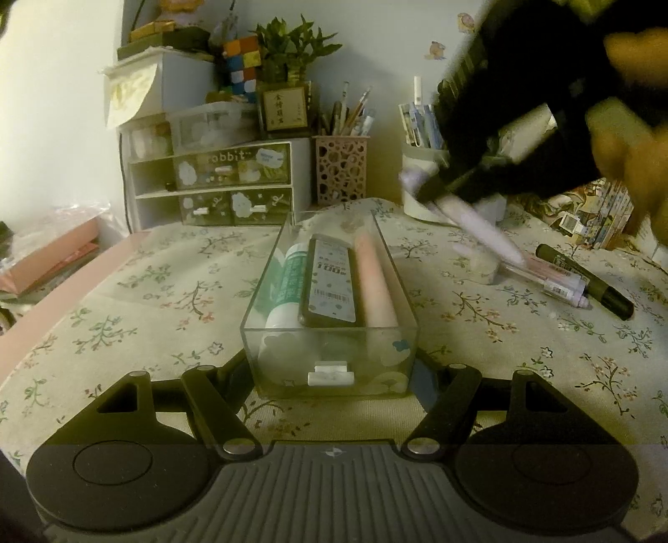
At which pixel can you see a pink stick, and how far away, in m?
[374,284], 0.165 m

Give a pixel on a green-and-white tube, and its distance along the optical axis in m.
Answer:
(288, 284), 0.160 m

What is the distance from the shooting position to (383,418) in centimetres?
12.9

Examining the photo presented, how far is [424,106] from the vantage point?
0.30 metres

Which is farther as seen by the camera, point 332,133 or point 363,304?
point 332,133

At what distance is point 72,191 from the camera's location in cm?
47.5

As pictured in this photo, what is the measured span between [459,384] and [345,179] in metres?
0.36

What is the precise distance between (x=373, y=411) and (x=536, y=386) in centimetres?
7.8

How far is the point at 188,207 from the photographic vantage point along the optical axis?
0.34 metres

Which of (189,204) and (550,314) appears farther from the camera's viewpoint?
(189,204)

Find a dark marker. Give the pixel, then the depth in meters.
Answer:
[598,284], 0.199 meters

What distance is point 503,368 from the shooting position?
150mm

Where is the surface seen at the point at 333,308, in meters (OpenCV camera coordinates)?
(0.000, 0.013, 0.142)

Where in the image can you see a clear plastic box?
[292,355]

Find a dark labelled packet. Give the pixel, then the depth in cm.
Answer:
[332, 280], 16.8 cm

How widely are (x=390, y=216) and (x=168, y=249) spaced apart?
26.0cm

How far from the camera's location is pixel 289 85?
34.0 cm

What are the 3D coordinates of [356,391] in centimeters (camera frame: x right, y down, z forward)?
(1.0, 5.0, 13.4)

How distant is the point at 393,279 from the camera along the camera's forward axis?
0.17 meters

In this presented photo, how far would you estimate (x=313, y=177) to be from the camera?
0.42 metres

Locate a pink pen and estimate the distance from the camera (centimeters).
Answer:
(551, 278), 21.5 centimeters

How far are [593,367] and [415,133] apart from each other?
293 mm

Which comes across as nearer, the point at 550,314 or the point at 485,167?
the point at 485,167
